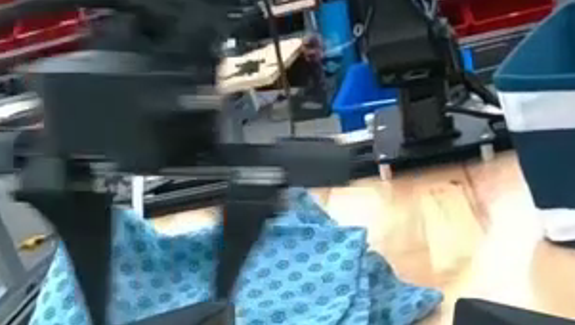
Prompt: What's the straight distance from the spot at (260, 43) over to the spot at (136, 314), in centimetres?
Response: 223.1 centimetres

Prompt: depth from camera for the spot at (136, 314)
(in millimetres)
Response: 399 millimetres

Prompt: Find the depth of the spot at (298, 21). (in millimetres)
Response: 3901 millimetres

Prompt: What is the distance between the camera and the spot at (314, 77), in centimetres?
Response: 227.4 centimetres

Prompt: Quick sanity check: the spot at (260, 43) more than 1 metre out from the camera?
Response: Yes

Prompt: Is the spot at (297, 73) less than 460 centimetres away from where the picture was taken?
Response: Yes

